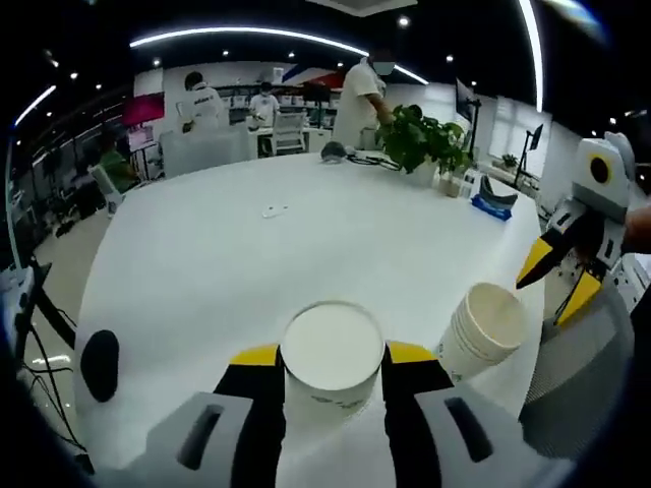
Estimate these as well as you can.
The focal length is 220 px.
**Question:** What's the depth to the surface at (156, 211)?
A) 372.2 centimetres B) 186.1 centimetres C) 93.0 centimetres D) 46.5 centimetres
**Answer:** D

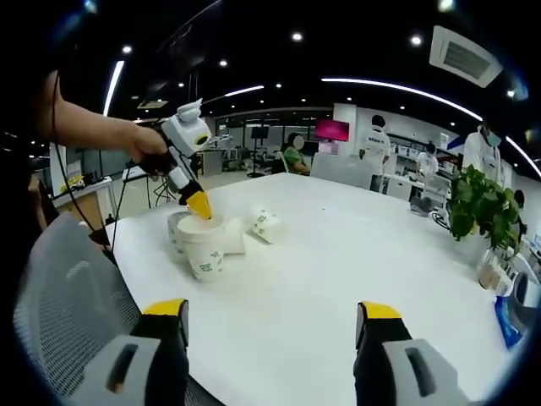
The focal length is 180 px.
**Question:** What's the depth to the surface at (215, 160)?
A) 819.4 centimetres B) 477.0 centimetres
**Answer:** B

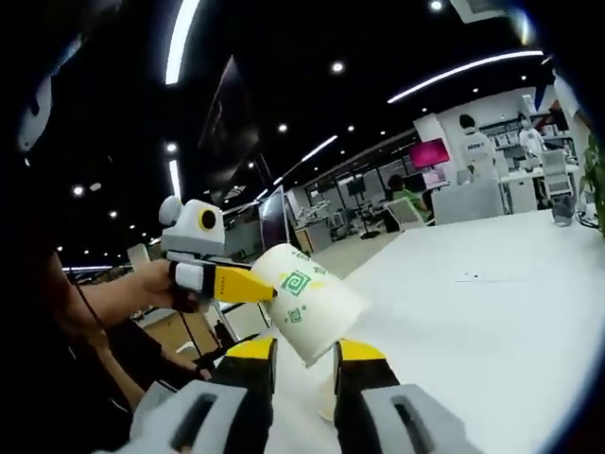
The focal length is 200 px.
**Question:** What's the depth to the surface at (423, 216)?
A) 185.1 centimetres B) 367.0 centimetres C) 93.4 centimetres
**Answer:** A

